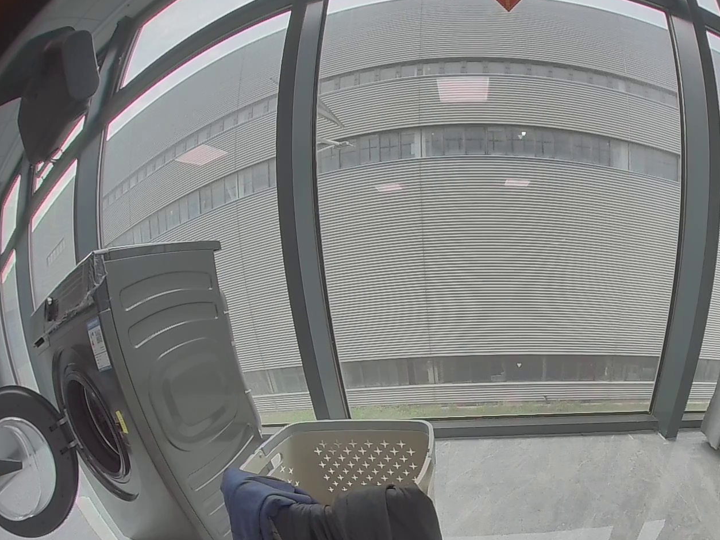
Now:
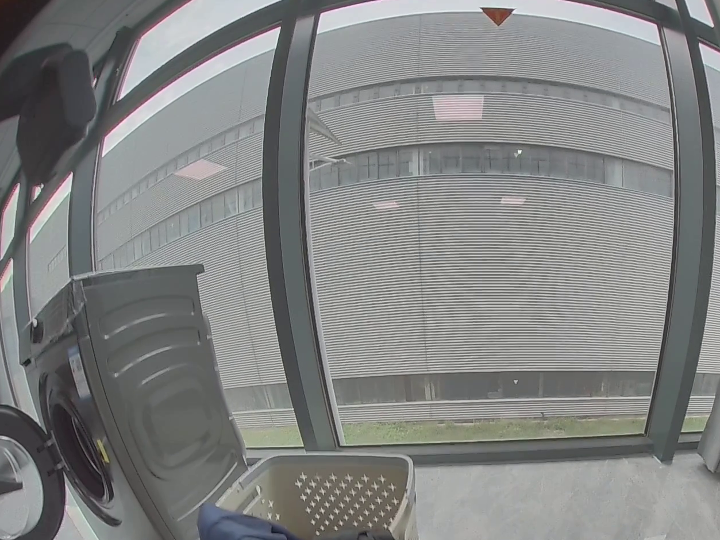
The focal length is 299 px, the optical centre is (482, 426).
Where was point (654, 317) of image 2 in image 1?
[659, 301]
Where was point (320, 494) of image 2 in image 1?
[339, 461]
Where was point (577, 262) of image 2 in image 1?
[584, 243]
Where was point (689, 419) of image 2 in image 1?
[691, 402]
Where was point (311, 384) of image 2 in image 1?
[324, 363]
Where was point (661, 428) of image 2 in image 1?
[665, 407]
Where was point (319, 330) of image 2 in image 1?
[330, 310]
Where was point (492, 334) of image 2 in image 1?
[501, 312]
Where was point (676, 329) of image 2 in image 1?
[679, 309]
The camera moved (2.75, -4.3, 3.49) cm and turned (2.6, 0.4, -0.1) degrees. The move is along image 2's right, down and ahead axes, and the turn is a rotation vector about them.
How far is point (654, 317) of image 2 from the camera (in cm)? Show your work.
Match in image 1: (659, 301)
Lens distortion: too large to triangulate
Depth by eye ≈ 110.3 cm
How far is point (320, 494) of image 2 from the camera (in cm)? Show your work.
Match in image 1: (339, 461)
Lens distortion: too large to triangulate
Depth by eye ≈ 65.6 cm
